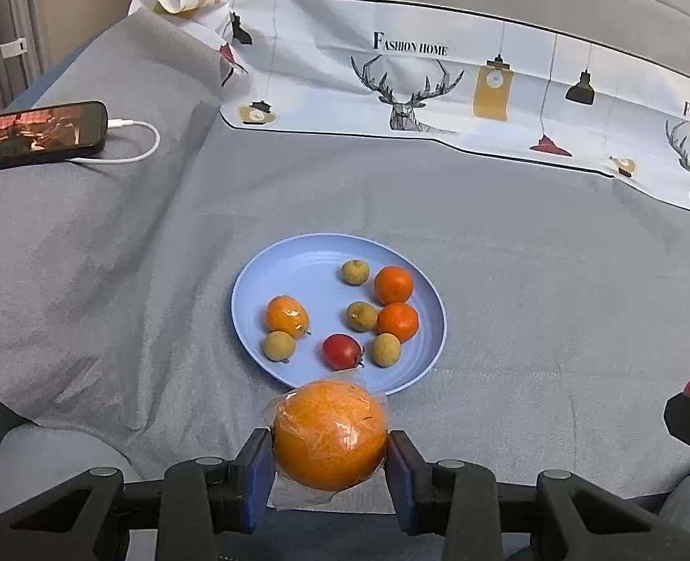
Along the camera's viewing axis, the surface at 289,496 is 33.6 cm out.
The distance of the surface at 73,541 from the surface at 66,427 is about 27.2 cm.
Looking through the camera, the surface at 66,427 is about 28.1 cm away.
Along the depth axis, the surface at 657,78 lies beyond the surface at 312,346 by 28.2 cm.
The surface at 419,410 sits 39.4 cm from the camera.
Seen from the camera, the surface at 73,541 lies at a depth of 6.0 cm.
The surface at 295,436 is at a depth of 13.1 cm.
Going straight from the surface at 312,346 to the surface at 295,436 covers 28.8 cm.
